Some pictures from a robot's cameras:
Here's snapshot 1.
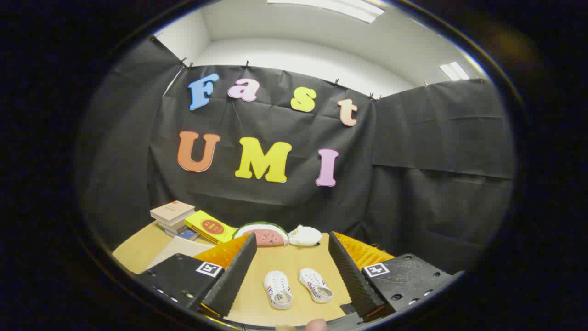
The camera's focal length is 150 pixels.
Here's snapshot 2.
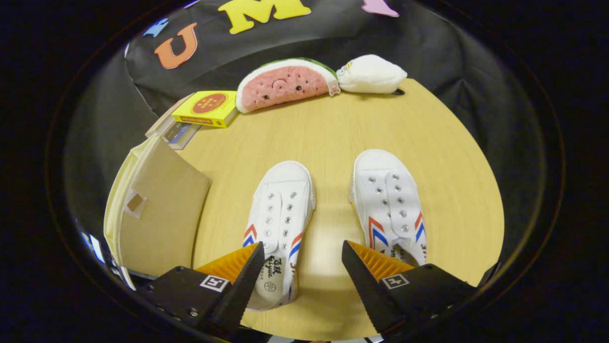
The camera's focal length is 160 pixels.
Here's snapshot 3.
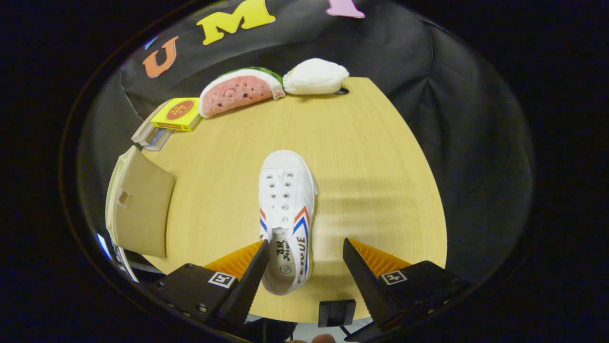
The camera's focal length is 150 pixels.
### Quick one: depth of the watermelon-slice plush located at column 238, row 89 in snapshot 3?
36.6 cm

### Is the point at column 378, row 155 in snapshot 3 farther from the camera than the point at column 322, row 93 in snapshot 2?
No

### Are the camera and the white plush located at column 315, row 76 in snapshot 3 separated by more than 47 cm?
No

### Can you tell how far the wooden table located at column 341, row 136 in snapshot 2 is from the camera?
30.9 cm

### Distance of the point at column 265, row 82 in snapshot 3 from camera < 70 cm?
Yes

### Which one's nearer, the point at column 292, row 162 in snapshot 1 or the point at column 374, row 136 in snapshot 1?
The point at column 292, row 162 in snapshot 1

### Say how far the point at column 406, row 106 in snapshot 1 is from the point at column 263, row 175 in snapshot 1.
132.7 cm

